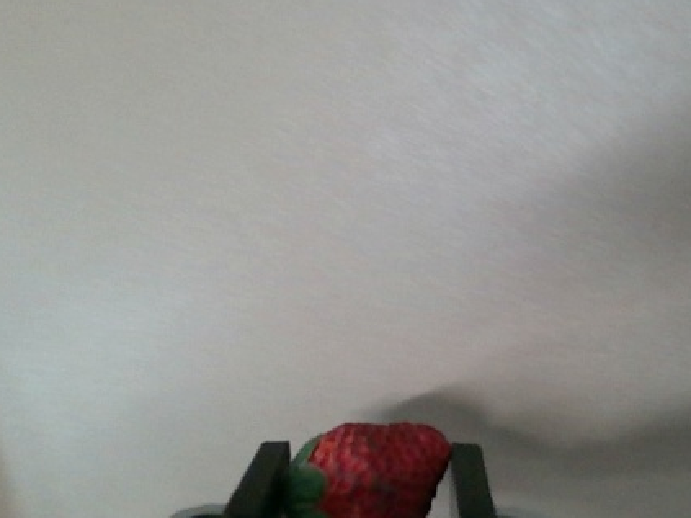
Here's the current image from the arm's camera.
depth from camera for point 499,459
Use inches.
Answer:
6.7
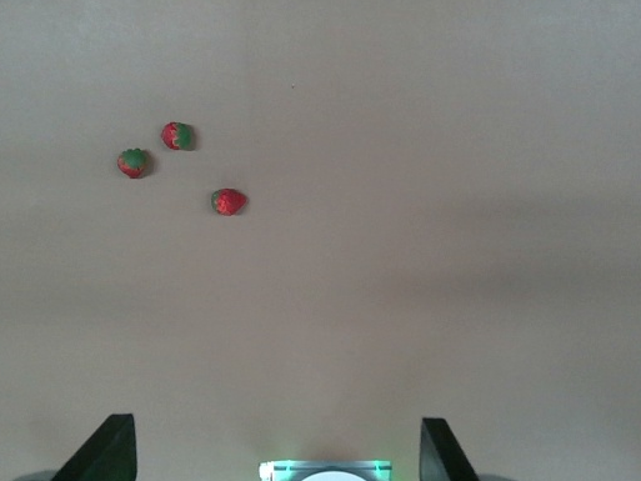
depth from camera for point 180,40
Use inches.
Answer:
21.1
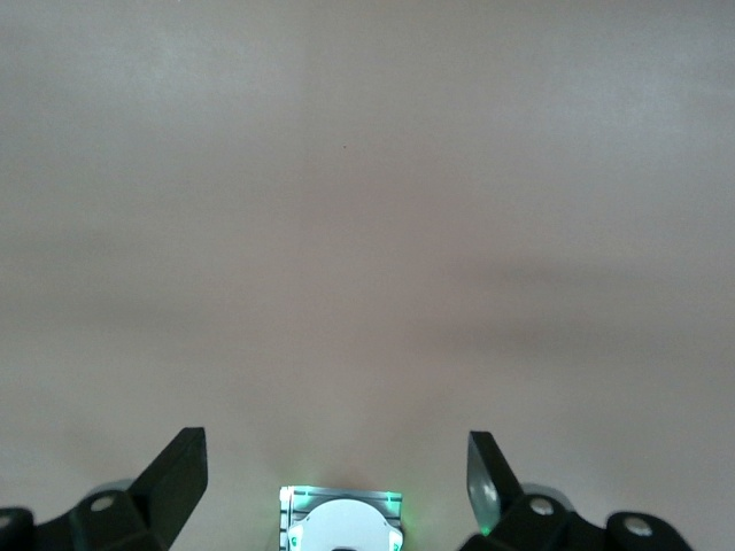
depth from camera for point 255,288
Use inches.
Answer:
24.2
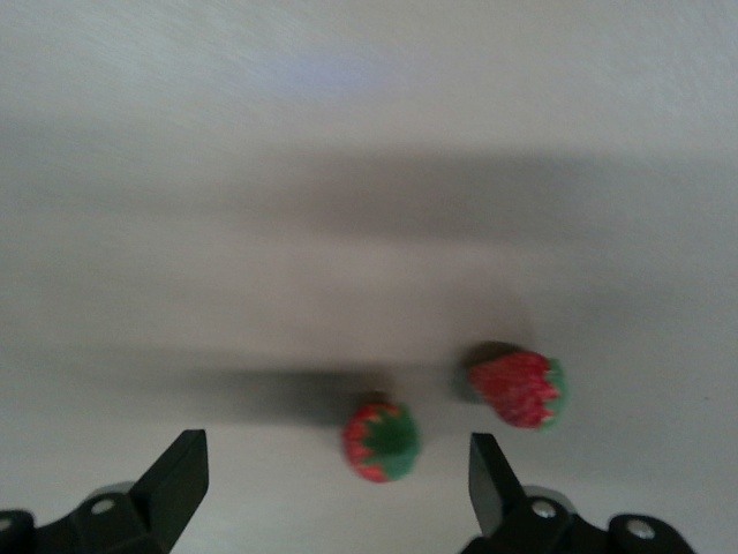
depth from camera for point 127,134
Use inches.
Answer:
6.0
